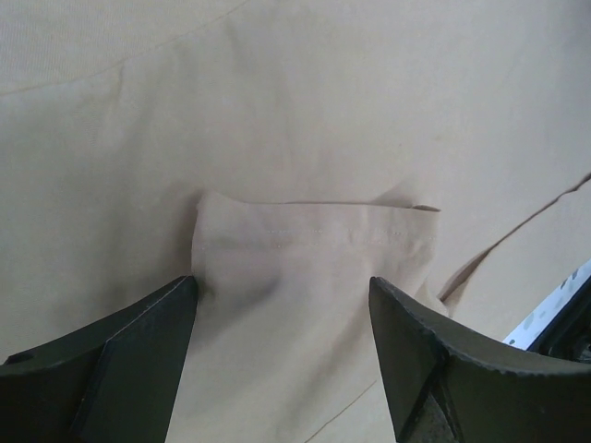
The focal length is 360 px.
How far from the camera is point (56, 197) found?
13.6 centimetres

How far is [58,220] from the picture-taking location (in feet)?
0.453

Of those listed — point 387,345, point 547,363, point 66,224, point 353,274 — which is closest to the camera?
point 547,363

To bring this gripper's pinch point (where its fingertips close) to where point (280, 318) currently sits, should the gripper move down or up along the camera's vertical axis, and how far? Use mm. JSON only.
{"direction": "down", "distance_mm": 29}

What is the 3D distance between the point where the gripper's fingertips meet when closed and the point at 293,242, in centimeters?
4.8

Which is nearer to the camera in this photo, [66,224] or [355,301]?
[66,224]

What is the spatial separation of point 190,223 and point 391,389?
0.354ft

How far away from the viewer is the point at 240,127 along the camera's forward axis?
0.543 feet

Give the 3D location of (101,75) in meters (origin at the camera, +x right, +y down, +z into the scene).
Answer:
(-0.075, -0.056, 0.134)

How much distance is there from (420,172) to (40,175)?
20.3 cm

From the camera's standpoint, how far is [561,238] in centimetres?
36.5

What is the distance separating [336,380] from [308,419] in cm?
3.0

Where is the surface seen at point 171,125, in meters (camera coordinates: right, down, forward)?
(-0.055, -0.042, 0.151)

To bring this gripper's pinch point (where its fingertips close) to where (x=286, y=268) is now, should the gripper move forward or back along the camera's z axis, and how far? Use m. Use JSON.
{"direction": "forward", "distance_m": 0.047}

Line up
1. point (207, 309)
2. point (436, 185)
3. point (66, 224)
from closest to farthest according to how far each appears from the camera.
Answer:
1. point (66, 224)
2. point (207, 309)
3. point (436, 185)

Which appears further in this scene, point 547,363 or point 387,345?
point 387,345

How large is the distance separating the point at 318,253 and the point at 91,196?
0.115 metres

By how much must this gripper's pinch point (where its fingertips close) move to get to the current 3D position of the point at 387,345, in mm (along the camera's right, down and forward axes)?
(37, 16, -29)

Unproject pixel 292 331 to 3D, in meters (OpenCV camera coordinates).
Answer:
(-0.005, 0.062, 0.209)

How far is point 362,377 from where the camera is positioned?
0.832ft

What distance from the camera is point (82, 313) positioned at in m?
0.150

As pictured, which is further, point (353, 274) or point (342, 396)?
point (342, 396)

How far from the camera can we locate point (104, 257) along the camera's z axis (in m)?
0.149

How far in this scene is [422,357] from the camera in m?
0.087

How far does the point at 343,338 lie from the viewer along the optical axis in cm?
23.3

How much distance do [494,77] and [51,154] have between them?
269 mm

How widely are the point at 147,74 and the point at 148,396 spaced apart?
0.117m
